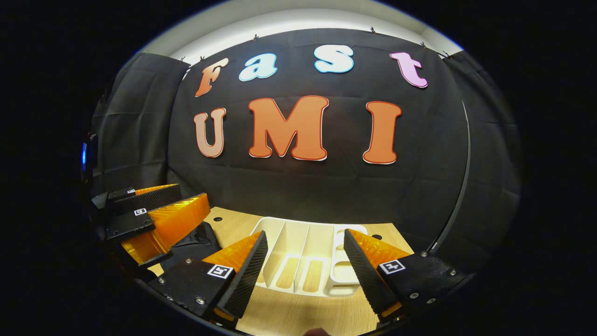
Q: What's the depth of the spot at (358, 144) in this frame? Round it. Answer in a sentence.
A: Measured from the camera, the spot at (358, 144) is 54 centimetres away.
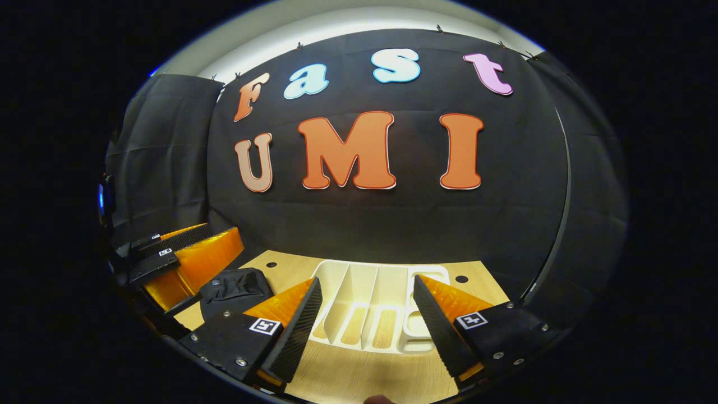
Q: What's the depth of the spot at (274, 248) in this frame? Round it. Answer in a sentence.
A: Measured from the camera, the spot at (274, 248) is 89 centimetres away.
